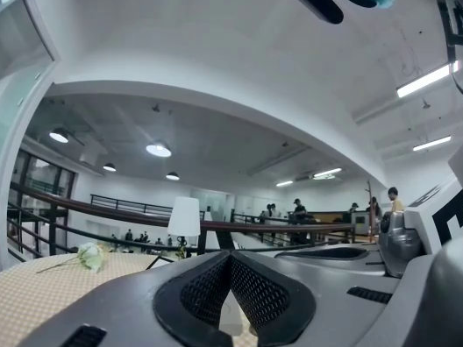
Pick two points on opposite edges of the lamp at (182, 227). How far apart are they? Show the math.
Real size ≈ 13.6 cm
Edges: (168, 227), (199, 227)
Apparent size = 199 − 168 = 31 px
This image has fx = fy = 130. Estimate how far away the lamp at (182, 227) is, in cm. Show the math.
Depth = focal length × real size / apparent size = 130 × 13.6 / 31 = 57.0 cm
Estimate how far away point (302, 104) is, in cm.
159.6
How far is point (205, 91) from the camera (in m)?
1.087
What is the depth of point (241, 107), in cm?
122.4
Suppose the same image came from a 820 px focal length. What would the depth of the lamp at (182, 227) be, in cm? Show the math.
Depth = focal length × real size / apparent size = 820 × 13.6 / 31 = 359.7 cm
